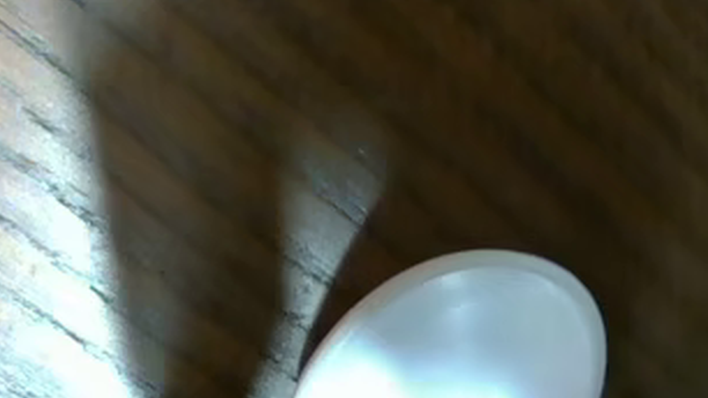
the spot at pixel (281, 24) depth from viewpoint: 7.1 cm
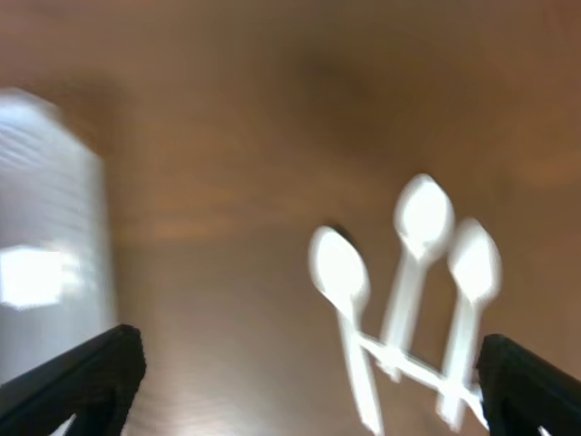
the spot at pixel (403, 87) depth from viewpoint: 37.1 cm
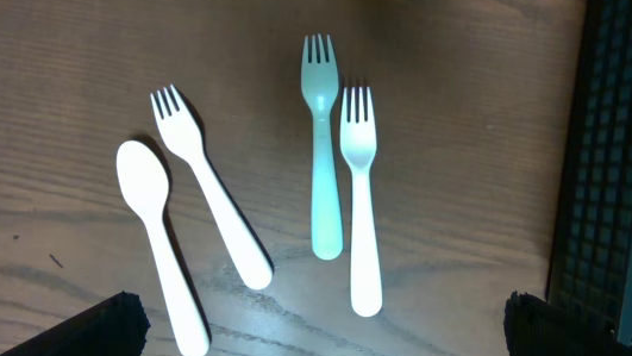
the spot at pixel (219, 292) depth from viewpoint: 28.1 cm
